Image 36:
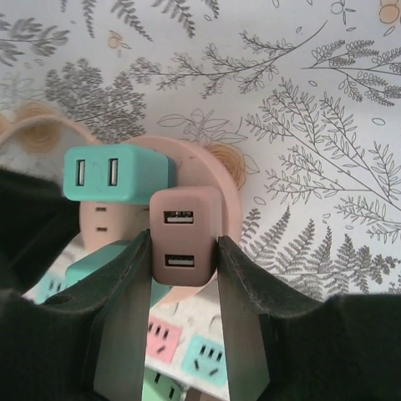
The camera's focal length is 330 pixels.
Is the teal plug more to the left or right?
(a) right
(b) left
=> (b) left
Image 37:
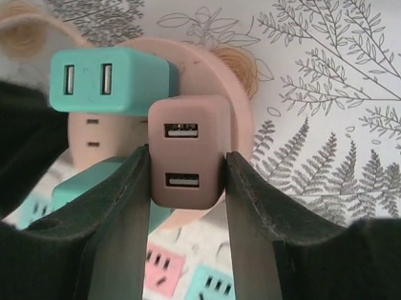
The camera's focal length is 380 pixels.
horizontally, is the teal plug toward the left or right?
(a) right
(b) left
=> (b) left
